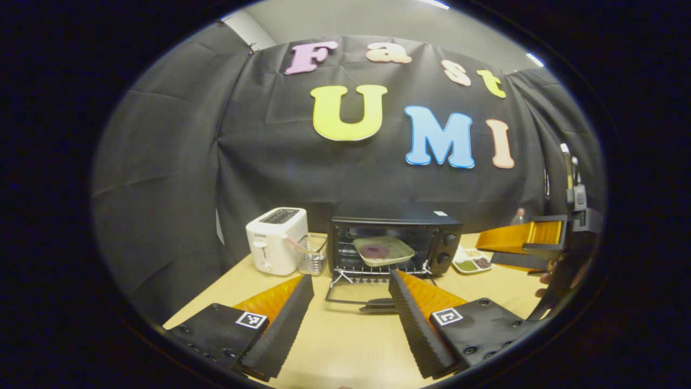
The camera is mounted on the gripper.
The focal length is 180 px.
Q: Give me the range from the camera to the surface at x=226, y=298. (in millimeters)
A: 303 mm
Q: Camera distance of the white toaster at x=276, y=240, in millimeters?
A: 427 mm
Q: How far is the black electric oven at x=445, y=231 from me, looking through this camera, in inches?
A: 15.9 in
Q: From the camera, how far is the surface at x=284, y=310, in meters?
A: 0.078 m
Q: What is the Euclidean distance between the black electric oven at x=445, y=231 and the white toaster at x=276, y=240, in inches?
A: 18.1 in
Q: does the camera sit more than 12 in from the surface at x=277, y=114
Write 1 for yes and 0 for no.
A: 1
